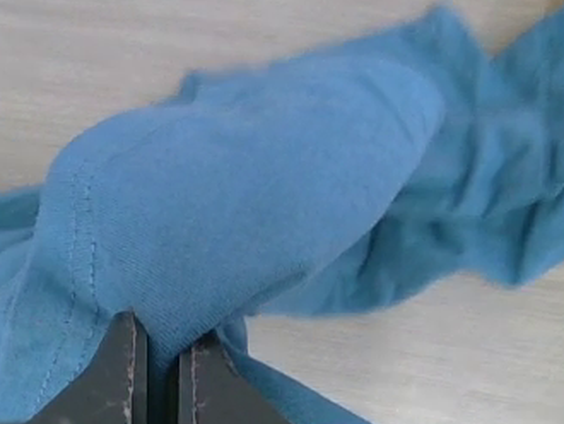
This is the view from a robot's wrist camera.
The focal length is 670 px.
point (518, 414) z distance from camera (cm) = 36.3
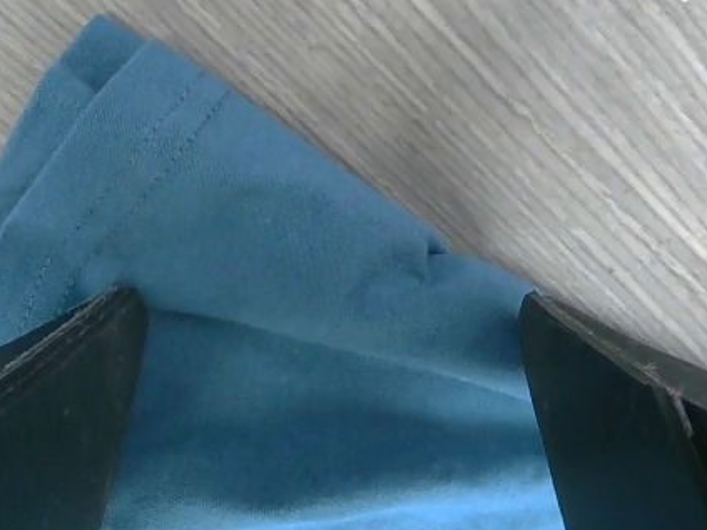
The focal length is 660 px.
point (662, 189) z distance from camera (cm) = 17.1
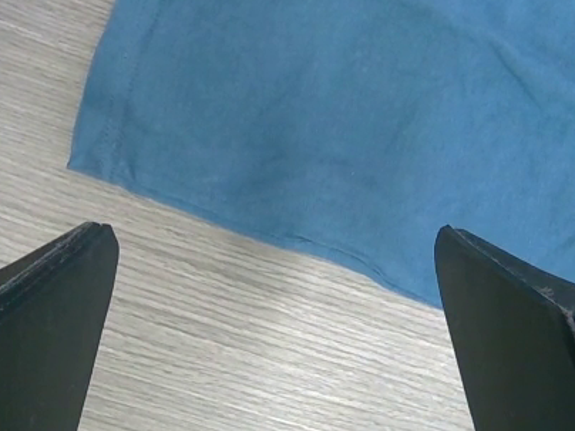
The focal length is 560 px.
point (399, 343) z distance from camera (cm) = 25.7
